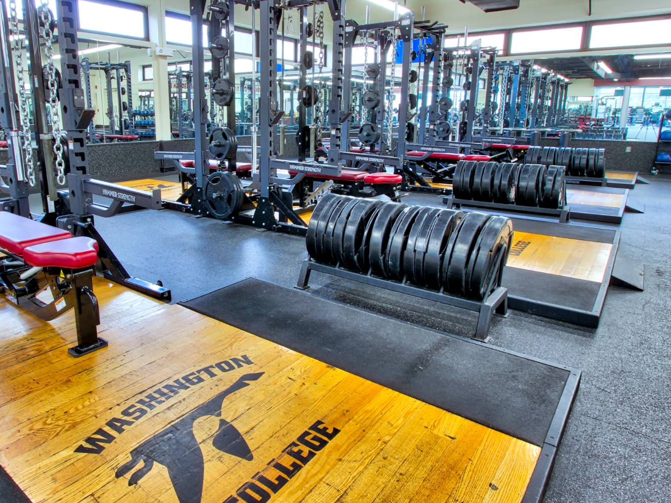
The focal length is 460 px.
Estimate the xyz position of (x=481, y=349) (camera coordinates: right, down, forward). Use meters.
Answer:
(0.66, 0.44, 2.27)

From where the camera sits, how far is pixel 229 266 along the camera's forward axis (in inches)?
131

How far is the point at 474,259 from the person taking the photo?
237 cm

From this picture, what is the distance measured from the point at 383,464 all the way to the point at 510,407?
0.60m

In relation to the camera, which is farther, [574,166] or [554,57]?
[554,57]

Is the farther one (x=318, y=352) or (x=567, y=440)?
(x=318, y=352)

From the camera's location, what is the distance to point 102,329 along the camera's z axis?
2194mm

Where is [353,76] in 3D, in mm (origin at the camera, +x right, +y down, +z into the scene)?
(390, -4148, 10729)

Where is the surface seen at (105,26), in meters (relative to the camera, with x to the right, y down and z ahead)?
(-3.50, -3.42, 6.35)

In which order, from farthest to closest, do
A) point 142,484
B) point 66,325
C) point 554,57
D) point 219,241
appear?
point 554,57, point 219,241, point 66,325, point 142,484

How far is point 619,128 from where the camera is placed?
39.3 ft

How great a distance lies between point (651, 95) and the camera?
14.5 metres

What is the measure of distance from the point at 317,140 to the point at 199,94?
8.73 ft

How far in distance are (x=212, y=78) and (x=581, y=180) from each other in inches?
219

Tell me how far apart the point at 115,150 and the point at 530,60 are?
30.9 ft

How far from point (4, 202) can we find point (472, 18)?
1109 centimetres

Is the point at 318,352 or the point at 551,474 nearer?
the point at 551,474

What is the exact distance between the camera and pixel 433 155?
7005mm

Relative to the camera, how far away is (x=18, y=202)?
110 inches

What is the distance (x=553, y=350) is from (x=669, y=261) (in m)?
2.24

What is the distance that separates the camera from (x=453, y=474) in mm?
1488

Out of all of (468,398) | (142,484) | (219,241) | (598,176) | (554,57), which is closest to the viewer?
(142,484)

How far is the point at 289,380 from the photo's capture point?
74.4 inches
